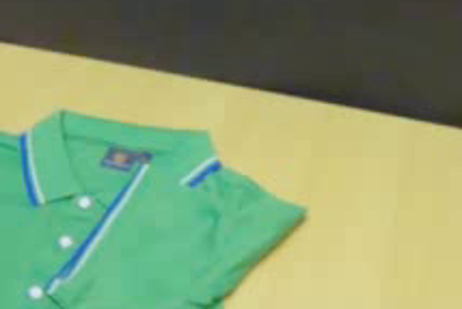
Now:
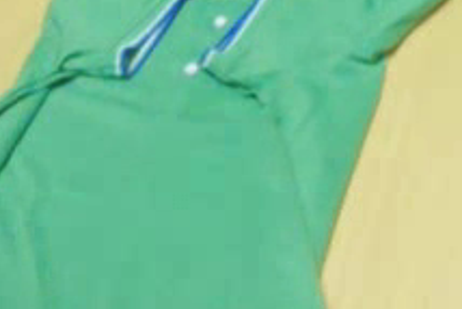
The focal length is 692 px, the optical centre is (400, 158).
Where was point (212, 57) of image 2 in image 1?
[57, 283]
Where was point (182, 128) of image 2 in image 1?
out of view
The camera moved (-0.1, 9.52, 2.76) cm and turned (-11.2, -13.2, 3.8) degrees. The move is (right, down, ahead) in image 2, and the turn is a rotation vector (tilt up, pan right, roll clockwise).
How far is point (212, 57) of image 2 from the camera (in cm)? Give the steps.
In image 1: (57, 283)
Lens distortion: too large to triangulate
Depth by eye: about 43.1 cm
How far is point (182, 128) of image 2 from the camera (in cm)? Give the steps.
In image 1: out of view, so can't triangulate
Depth by eye: about 39.9 cm
